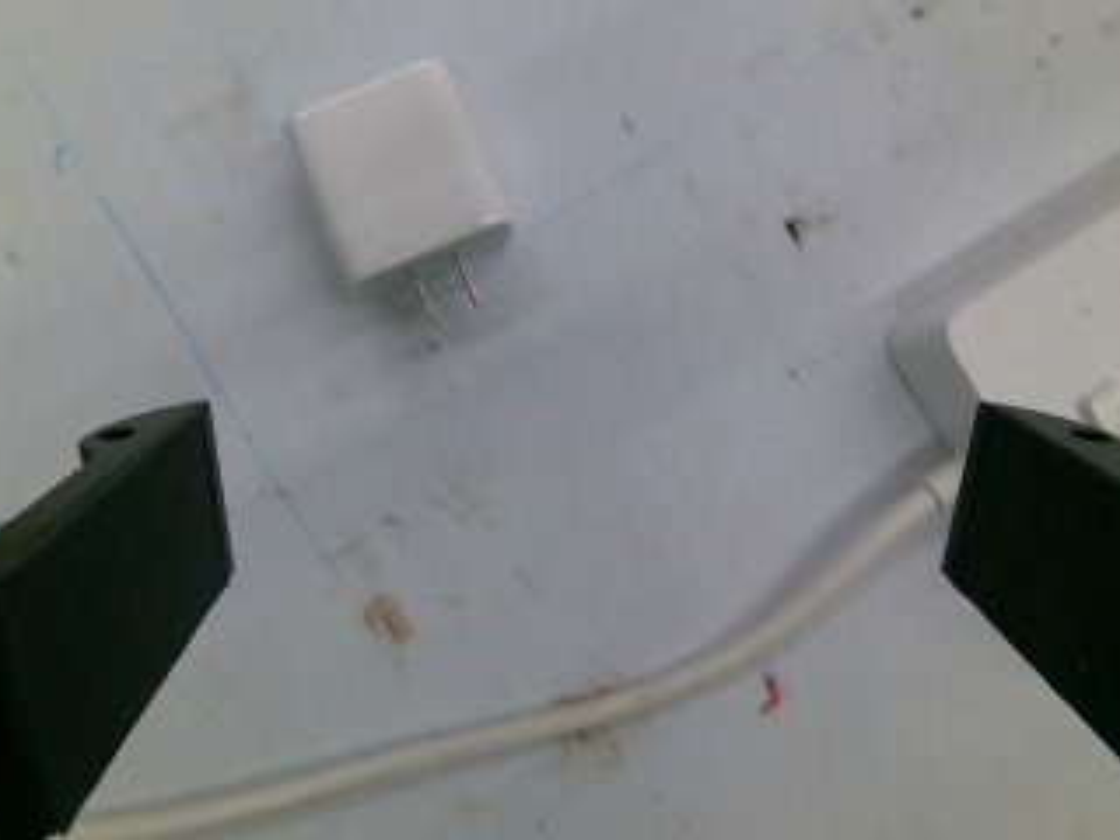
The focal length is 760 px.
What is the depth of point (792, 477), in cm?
22.1
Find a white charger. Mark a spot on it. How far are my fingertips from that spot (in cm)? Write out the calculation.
Where the fingertips would meet: pixel (583, 470), depth ~ 11.4 cm
White charger: pixel (411, 208), depth ~ 19.7 cm
Forward = object depth - fingertip depth = 19.7 - 11.4 = 8.3 cm
Right of the fingertips ~ -3.7 cm
Down from the fingertips ~ -6.2 cm
Total distance = sqrt(forward**2 + right**2 + down**2) = sqrt(8.3**2 + (-3.7)**2 + (-6.2)**2) = 11.0 cm
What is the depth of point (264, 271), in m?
0.223
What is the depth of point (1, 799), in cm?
6.1
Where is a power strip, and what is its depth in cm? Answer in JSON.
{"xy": [1107, 337], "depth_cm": 19.4}
